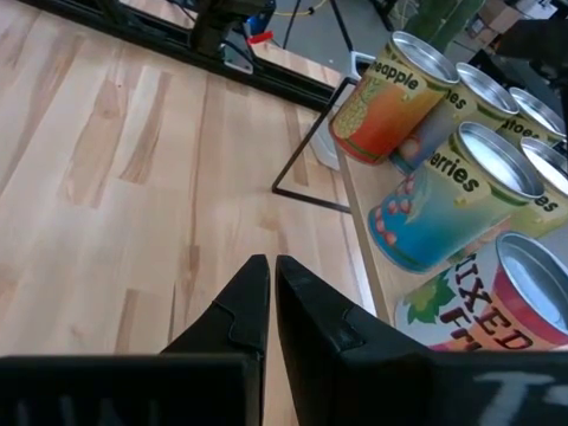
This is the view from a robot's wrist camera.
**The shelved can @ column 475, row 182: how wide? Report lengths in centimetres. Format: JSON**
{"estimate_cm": 5.9}

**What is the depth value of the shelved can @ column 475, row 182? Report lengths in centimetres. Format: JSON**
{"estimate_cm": 23.8}

